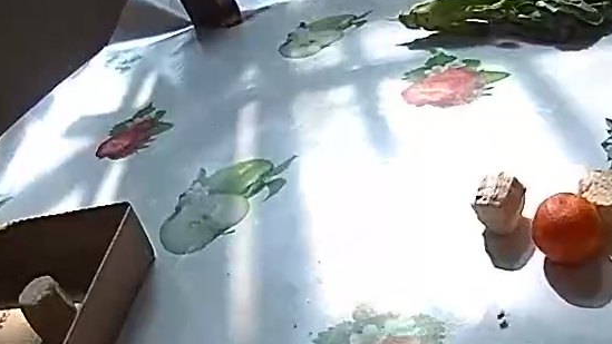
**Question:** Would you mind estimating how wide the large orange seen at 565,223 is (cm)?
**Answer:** about 3.0 centimeters

